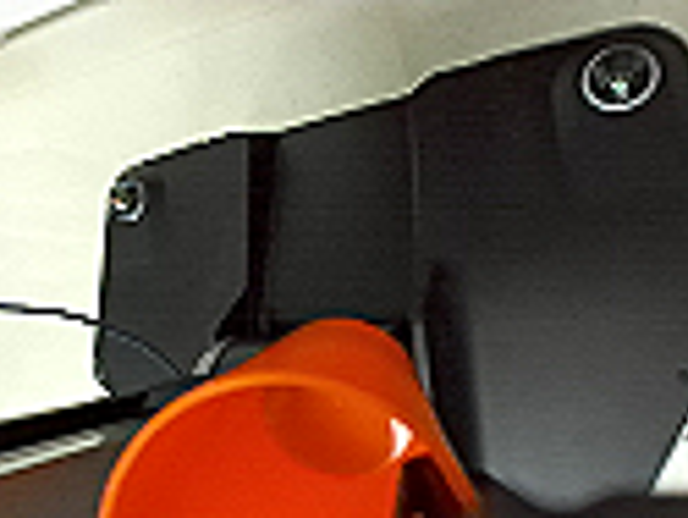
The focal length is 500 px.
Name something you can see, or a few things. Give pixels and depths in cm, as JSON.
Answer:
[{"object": "orange bowl", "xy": [288, 443], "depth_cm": 16.9}]

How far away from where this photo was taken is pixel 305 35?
866 mm

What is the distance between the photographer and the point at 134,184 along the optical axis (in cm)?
61.3

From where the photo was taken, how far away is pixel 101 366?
1.972 feet

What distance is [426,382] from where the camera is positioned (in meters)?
0.38

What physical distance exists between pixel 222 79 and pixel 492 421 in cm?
79.6

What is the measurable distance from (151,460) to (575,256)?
1.158 feet

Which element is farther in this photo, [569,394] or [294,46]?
[294,46]

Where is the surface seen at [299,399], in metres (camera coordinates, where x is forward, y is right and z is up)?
(0.172, -0.015, -0.048)

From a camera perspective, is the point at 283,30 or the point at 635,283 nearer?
the point at 635,283

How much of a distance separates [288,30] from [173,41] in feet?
0.88

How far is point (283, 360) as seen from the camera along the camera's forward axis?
13.2 centimetres

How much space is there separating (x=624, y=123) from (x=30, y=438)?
45.1 centimetres

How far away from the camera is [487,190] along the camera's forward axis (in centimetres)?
42.6

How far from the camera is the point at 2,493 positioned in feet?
0.49

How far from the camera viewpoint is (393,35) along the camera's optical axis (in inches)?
31.26

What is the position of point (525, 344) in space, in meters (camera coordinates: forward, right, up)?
(0.387, 0.143, -0.067)

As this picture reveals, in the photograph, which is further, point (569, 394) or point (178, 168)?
point (178, 168)
